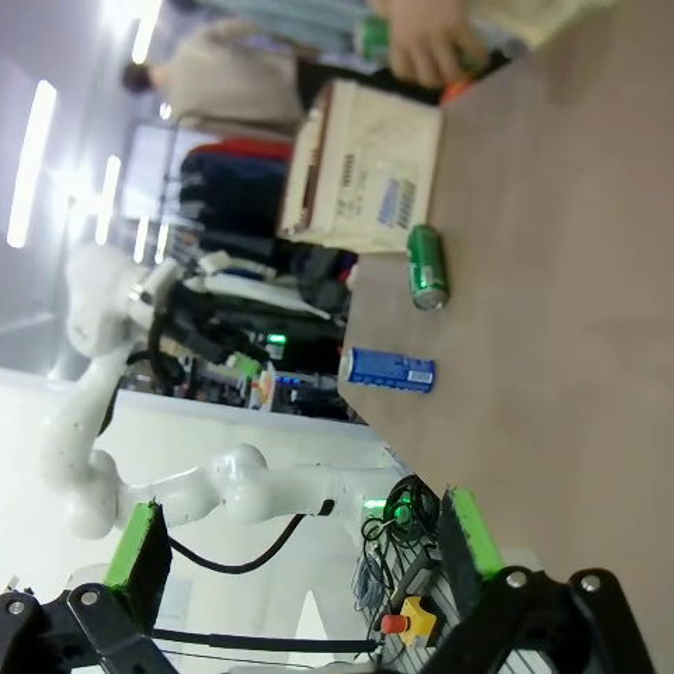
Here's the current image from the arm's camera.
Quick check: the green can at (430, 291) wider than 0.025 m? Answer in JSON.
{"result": true}
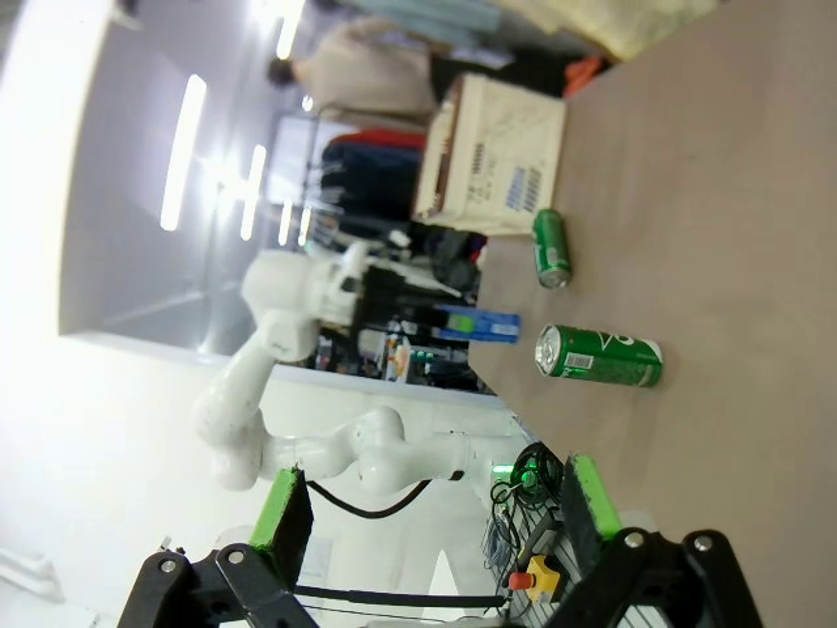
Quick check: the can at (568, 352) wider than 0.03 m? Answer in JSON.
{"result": true}
